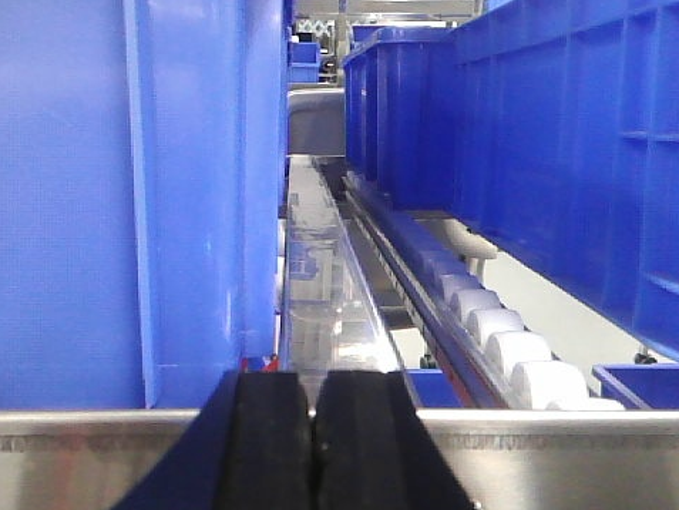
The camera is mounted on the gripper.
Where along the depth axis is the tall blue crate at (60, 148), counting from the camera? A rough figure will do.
0.20 m

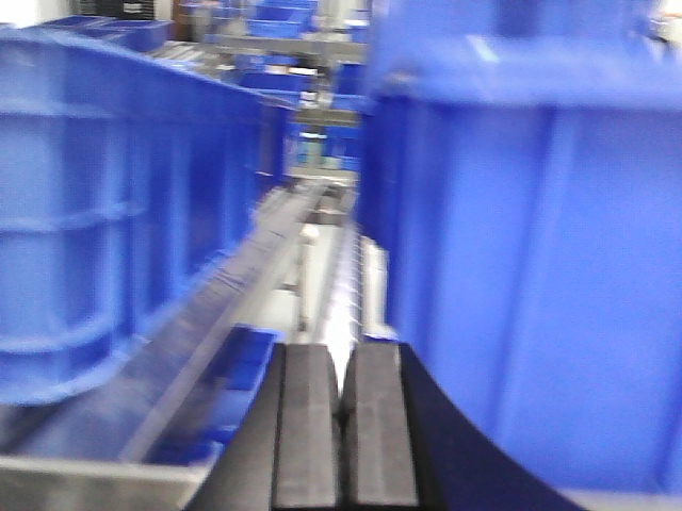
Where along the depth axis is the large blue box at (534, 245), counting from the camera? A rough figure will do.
0.20 m

